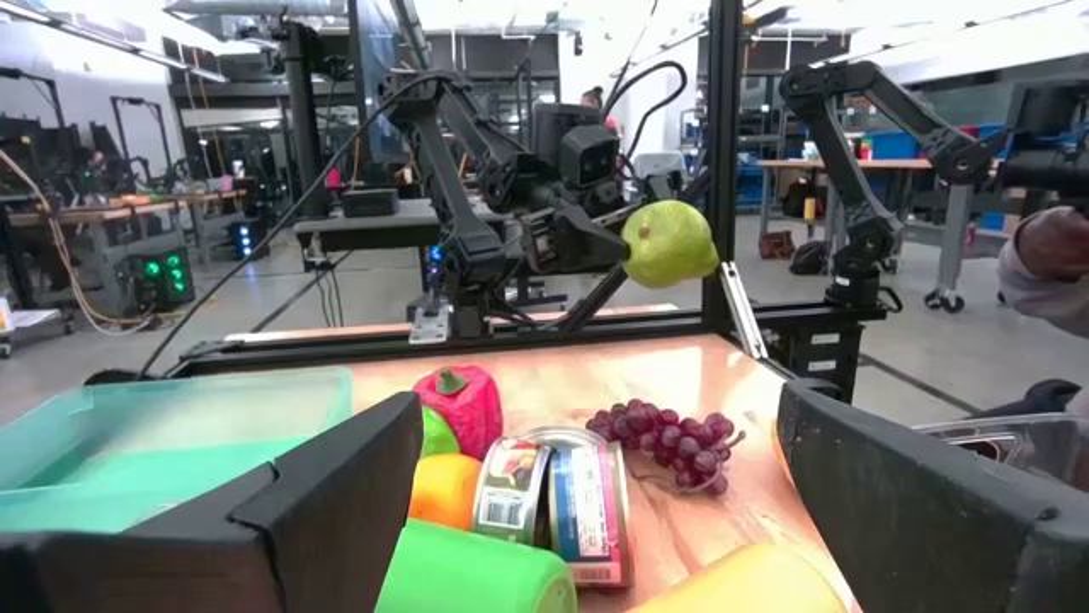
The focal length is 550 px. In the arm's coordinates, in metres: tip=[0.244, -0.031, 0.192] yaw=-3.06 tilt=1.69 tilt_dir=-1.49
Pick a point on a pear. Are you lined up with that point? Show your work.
Pear: at (669, 244)
Where the gripper would land if it went straight down: below the image
Error right in the image ≈ 0.086 m
Error up in the image ≈ 0.351 m
Image right, in the arm's axes = (cos(yaw), sin(yaw)) = (cos(-3.06), sin(-3.06)) = (-0.997, -0.082)
Image up, in the arm's axes = (-sin(yaw), cos(yaw)) = (0.082, -0.997)
Move = error right * image right + error up * image up = 0.086 * (-0.997, -0.082) + 0.351 * (0.082, -0.997) = (-0.057, -0.357) m
Goal = tip + move = (0.244, -0.031) + (-0.057, -0.357) = (0.187, -0.388) m
Distance to move = sqrt((-0.057)^2 + (-0.357)^2) = 0.362 m
Lined up (within 0.02 m)? 0.362 >= 0.02, so no
